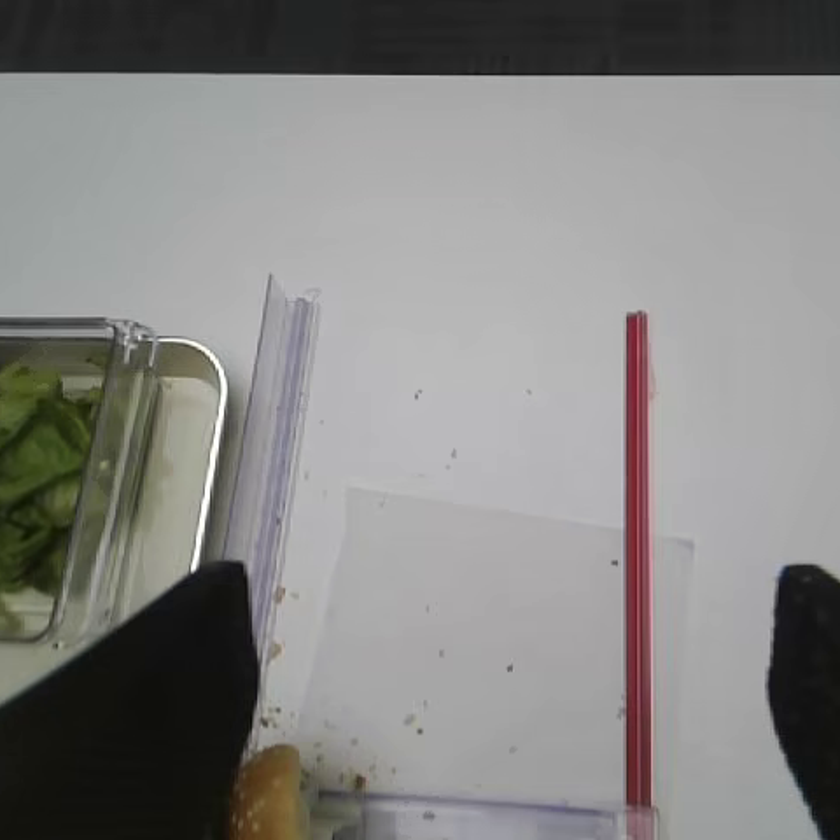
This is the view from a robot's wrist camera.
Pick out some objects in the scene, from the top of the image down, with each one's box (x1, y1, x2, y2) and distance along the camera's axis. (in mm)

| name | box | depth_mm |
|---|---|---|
| clear plastic strip | [222, 278, 318, 662] | 393 |
| red stick | [625, 312, 653, 807] | 366 |
| white paper sheet | [262, 490, 693, 805] | 362 |

